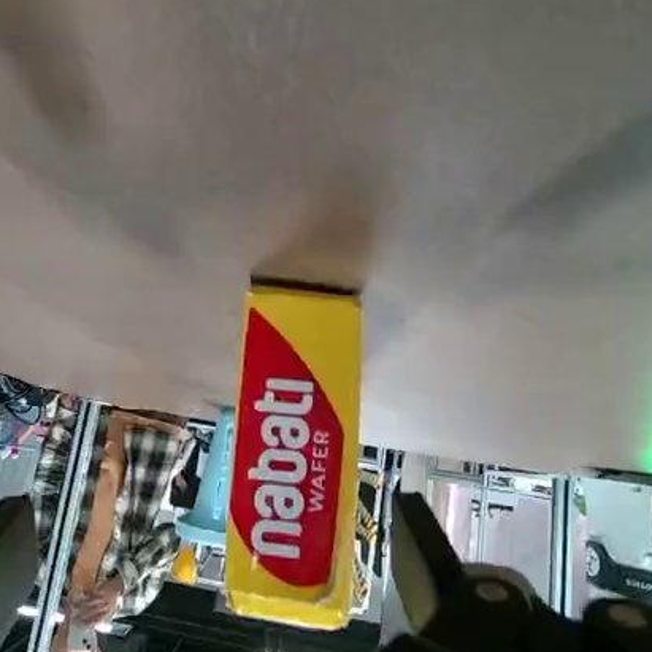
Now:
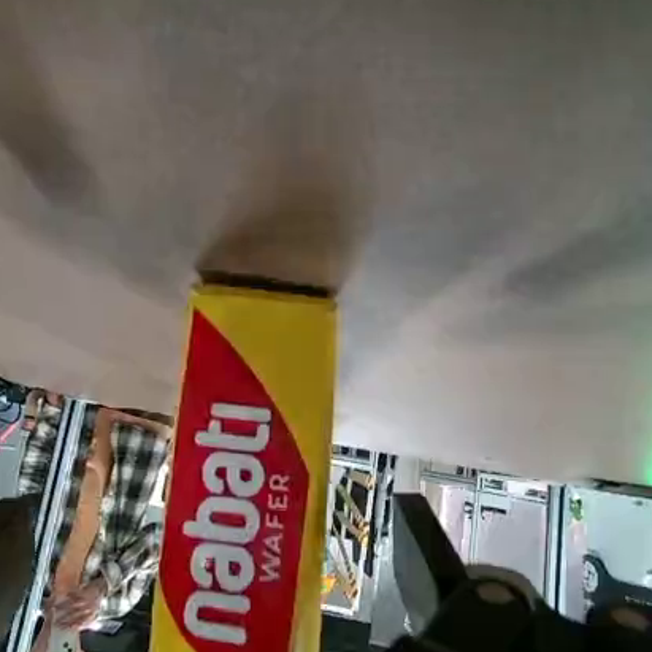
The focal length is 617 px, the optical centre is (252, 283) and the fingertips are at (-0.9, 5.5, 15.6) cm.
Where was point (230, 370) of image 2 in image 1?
[280, 352]
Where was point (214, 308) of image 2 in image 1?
[265, 304]
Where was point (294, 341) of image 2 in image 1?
[329, 330]
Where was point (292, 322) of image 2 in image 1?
[327, 315]
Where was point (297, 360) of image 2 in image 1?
[332, 344]
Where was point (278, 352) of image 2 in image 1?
[317, 338]
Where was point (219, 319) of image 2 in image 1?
[269, 313]
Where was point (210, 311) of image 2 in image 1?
[262, 307]
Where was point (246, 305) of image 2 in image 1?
[290, 301]
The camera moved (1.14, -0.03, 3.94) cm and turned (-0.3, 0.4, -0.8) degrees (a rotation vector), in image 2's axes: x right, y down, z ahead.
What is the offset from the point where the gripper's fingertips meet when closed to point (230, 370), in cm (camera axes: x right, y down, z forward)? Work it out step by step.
In image 1: (280, 352)
Lens distortion: small
Corrected for the turn = (280, 352) rotated by (0.3, -0.4, 0.8) degrees = (275, 349)
Parallax in x = 275 - 230 = 45 px
Pixels from centre = 275 - 252 = 23 px
Depth = (focal length × move right - pixels from centre × move ahead) / parallax = (617 × 1.14 - 23 × 3.94) / 45 = (703.38 - 90.62) / 45 = 612.76 / 45 = 13.6 cm
Right of the camera = (x - centre x) × depth / focal length = (230 - 252) × 13.6 / 617 = -0.5 cm
Down from the camera = (y - centre y) × depth / focal length = (370 - 283) × 13.6 / 617 = 1.9 cm
From the fingertips = (right, down, depth) - fingertips = (-0.5, 1.9, 13.6) - (-0.9, 5.5, 15.6) = (0.4, -3.6, -2.0) cm
Between the fingers? no
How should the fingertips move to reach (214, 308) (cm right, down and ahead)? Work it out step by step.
In image 1: (265, 304)
Lens distortion: small
Corrected for the turn = (265, 304) rotated by (0.3, -0.4, 0.8) degrees = (260, 301)
Parallax in x = 260 - 214 = 46 px
Pixels from centre = 260 - 252 = 8 px
Depth = (focal length × move right - pixels from centre × move ahead) / parallax = (617 × 1.14 - 8 × 3.94) / 46 = (703.38 - 31.52) / 46 = 671.86 / 46 = 14.6 cm
Right of the camera = (x - centre x) × depth / focal length = (214 - 252) × 14.6 / 617 = -0.9 cm
Down from the camera = (y - centre y) × depth / focal length = (308 - 283) × 14.6 / 617 = 0.6 cm
From the fingertips = (right, down, depth) - fingertips = (-0.9, 0.6, 14.6) - (-0.9, 5.5, 15.6) = (0.0, -4.9, -1.0) cm
Between the fingers? no
